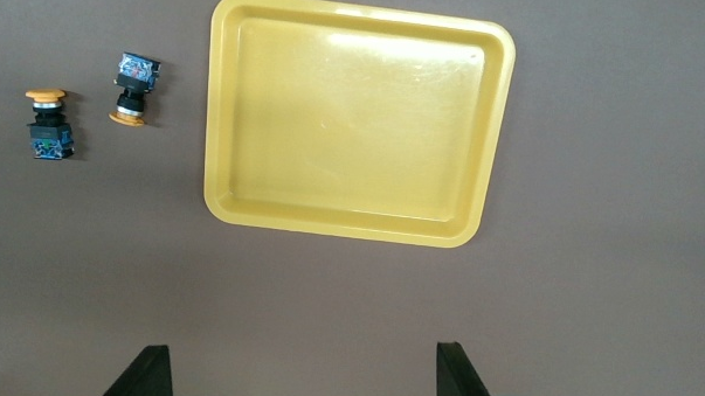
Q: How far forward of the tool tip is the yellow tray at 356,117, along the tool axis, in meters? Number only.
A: 0.389
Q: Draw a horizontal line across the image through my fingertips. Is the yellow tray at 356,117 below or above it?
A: above
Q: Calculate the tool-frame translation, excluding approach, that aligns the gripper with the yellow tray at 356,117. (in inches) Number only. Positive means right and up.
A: 1.6, 3.8
